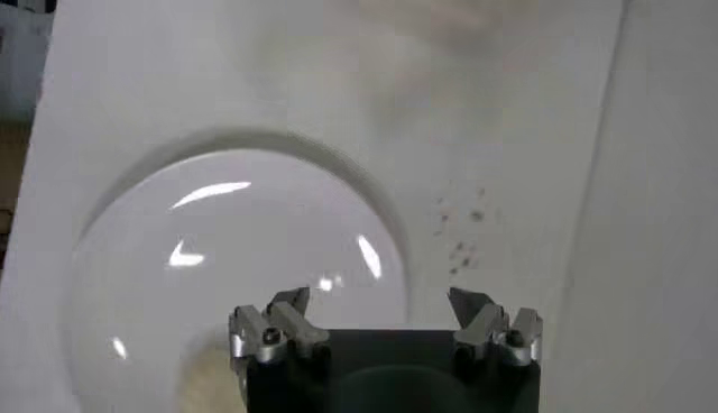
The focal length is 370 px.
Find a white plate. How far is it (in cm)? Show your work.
Pixel: (242, 226)
Edge pixels: (64, 330), (372, 210)
Span in pixels = sqrt((372 - 64)^2 + (330 - 210)^2) = 331 px
Physical span: about 30.4 cm
Distance from the camera = focal length * physical span / span in pixels = 370 * 30.4 / 331 = 34.0 cm
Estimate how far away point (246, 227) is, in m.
0.370
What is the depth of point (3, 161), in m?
0.907
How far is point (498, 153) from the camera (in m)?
0.446
